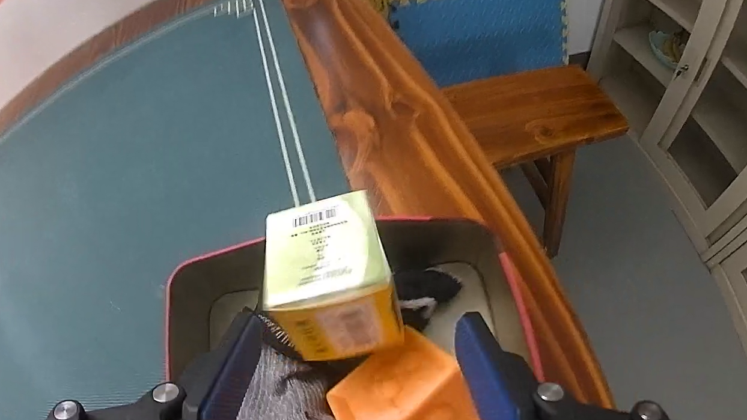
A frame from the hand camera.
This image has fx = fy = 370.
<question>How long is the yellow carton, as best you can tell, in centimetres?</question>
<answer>Best guess, 6.4 centimetres.</answer>
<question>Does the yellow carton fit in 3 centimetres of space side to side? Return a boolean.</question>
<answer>False</answer>
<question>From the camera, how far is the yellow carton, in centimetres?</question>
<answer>Somewhere near 12.3 centimetres.</answer>
